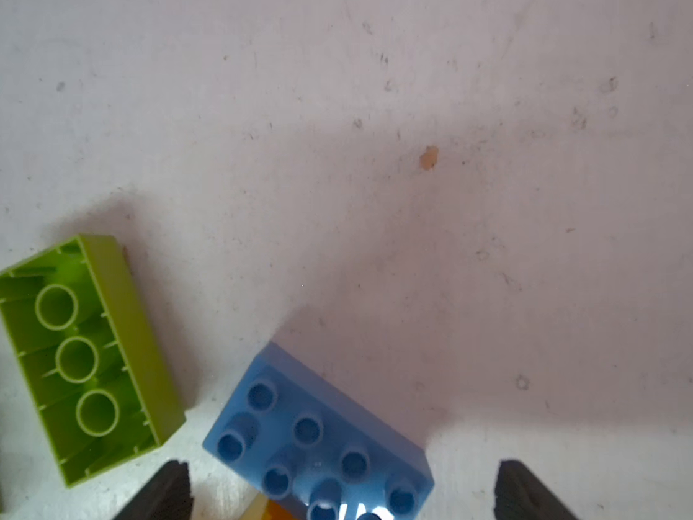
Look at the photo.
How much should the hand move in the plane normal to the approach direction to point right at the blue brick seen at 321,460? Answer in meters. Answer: left: 0.003, down: 0.022
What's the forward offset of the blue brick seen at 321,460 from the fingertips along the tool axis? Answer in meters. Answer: 0.023
